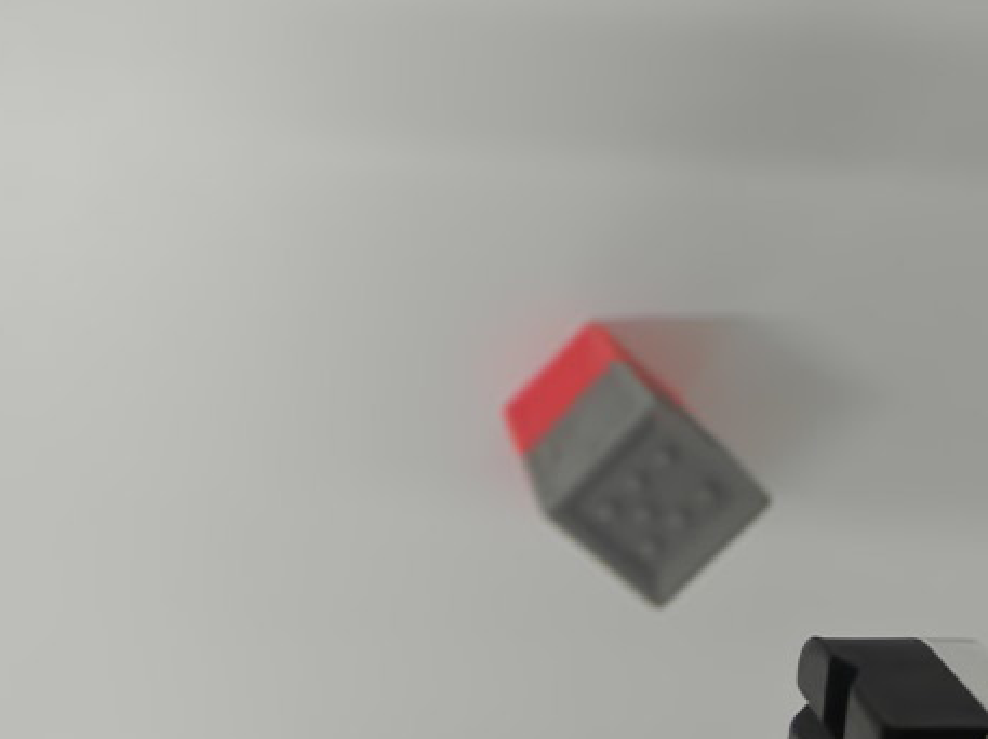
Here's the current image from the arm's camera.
the stacked cubes depth = 364 millimeters
the stacked cubes breadth = 57 millimeters
